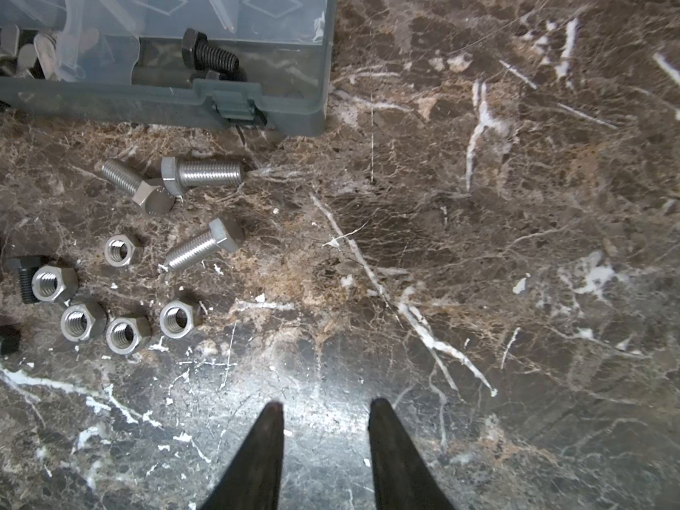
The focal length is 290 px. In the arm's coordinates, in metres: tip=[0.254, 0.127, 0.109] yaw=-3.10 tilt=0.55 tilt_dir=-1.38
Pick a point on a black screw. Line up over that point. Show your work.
Black screw: pixel (25, 264)
Where the gripper would land: (340, 345)
Offset right in the picture ≈ -0.220 m
Offset up in the picture ≈ 0.049 m
Picture right, in the arm's axes = (cos(yaw), sin(yaw)) = (cos(-3.10), sin(-3.10)) = (-0.999, -0.042)
Picture up, in the arm's axes = (-sin(yaw), cos(yaw)) = (0.042, -0.999)
Move = offset right × picture right + offset up × picture up = -0.220 × (-0.999, -0.042) + 0.049 × (0.042, -0.999) = (0.222, -0.040) m
Goal = tip + move = (0.254, 0.127) + (0.222, -0.040) = (0.476, 0.087) m
Length of the move = √(0.222² + (-0.040)²) = 0.226 m
Lined up already (within 0.02 m)? 0.226 ≥ 0.02, so no
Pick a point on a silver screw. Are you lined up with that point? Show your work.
Silver screw: pixel (223, 236)
Where the gripper would land: (340, 345)
Offset right in the picture ≈ -0.073 m
Offset up in the picture ≈ 0.066 m
Picture right, in the arm's axes = (cos(yaw), sin(yaw)) = (cos(-3.10), sin(-3.10)) = (-0.999, -0.042)
Picture up, in the arm's axes = (-sin(yaw), cos(yaw)) = (0.042, -0.999)
Move = offset right × picture right + offset up × picture up = -0.073 × (-0.999, -0.042) + 0.066 × (0.042, -0.999) = (0.076, -0.063) m
Goal = tip + move = (0.254, 0.127) + (0.076, -0.063) = (0.330, 0.064) m
Length of the move = √(0.076² + (-0.063)²) = 0.099 m
Lined up (within 0.02 m)? 0.099 ≥ 0.02, so no
